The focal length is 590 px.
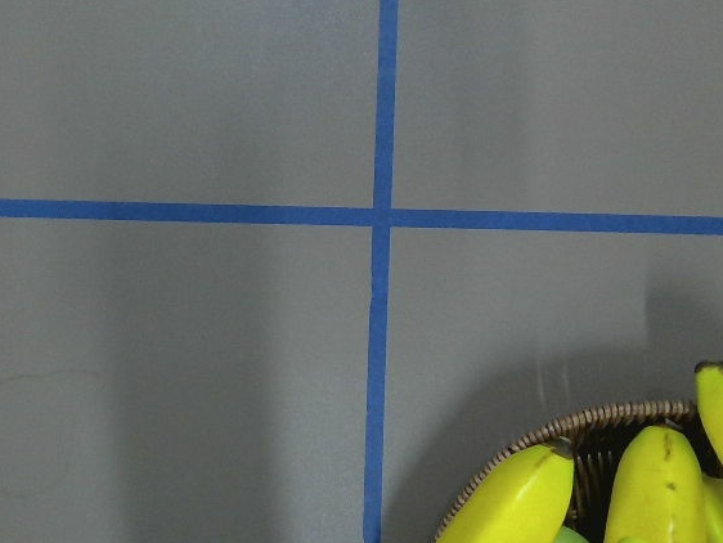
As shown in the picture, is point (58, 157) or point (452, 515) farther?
point (58, 157)

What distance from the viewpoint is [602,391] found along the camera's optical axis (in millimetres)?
337

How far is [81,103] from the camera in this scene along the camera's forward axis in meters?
0.321

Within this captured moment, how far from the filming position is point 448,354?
1.095 feet

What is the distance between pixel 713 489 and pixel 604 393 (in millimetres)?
70

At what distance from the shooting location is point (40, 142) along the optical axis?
32.1 cm

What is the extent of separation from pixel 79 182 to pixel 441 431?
0.804 ft

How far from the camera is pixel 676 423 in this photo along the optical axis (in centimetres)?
29.6

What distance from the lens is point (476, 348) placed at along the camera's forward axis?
0.334m

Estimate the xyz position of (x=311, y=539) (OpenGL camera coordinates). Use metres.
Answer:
(-0.028, -0.152, -0.336)

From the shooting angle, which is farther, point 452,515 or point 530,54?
point 530,54

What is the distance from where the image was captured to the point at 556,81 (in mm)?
327

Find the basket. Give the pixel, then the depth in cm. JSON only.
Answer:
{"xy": [601, 417], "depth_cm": 29.5}

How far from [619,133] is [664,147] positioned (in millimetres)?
26

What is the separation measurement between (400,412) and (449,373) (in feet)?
0.115

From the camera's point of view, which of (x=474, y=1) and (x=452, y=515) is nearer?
(x=452, y=515)

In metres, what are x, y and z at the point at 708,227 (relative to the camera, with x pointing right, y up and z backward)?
(0.192, 0.025, -0.334)

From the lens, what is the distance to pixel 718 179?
33.3 centimetres
